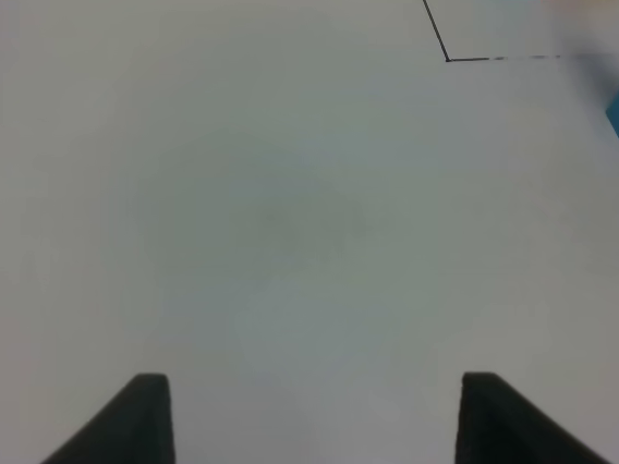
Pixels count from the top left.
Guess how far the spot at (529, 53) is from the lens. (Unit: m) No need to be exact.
The camera is 0.56 meters from the spot at (529, 53).
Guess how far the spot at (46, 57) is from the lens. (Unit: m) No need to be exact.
The camera is 0.51 meters from the spot at (46, 57).
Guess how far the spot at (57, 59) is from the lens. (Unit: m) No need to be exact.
The camera is 0.51 meters from the spot at (57, 59).
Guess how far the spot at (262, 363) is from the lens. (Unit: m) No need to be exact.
The camera is 0.38 meters from the spot at (262, 363).
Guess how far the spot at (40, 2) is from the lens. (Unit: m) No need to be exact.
The camera is 0.55 meters from the spot at (40, 2).
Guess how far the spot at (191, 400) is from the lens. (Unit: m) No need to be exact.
The camera is 0.36 meters from the spot at (191, 400).
